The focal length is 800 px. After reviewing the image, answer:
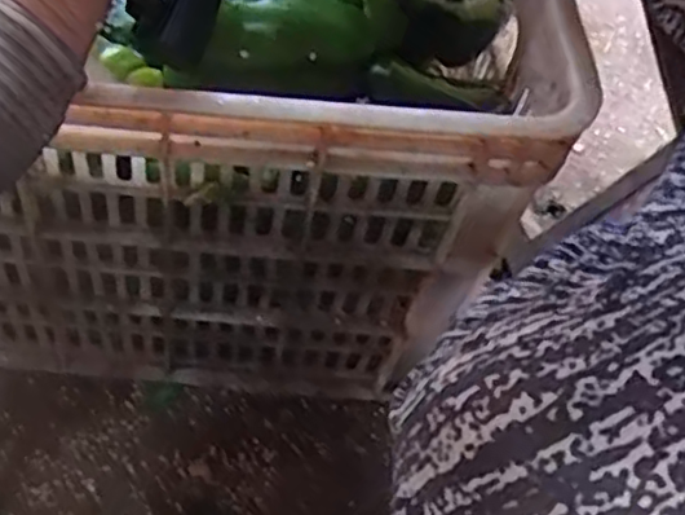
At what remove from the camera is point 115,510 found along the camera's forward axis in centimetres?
53.3

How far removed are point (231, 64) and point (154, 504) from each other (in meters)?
0.311

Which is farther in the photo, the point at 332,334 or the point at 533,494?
the point at 332,334

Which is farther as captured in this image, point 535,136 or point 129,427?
point 129,427

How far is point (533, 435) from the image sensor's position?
167 mm

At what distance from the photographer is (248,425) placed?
59.3 centimetres

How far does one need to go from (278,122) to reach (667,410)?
0.272 metres

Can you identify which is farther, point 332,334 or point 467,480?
point 332,334

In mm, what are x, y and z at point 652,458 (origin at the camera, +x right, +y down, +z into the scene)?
(58, 39, 161)

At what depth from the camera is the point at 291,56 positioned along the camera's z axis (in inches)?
17.36

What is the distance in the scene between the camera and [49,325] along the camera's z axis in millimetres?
549

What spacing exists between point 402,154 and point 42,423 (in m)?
0.336

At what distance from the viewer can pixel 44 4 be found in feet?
1.079

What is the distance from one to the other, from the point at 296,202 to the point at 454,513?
294mm

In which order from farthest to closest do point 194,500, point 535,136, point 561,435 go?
1. point 194,500
2. point 535,136
3. point 561,435

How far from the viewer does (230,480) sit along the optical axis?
0.563 meters

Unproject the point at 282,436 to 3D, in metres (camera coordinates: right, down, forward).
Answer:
(-0.046, 0.136, 0.591)

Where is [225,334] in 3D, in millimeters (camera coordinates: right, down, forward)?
(-86, 57, 571)

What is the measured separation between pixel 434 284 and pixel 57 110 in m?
0.264

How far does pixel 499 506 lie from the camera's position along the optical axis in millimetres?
171

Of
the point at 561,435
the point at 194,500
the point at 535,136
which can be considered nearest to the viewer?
the point at 561,435

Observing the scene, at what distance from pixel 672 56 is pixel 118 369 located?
1.509ft

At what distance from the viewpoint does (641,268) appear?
0.208m
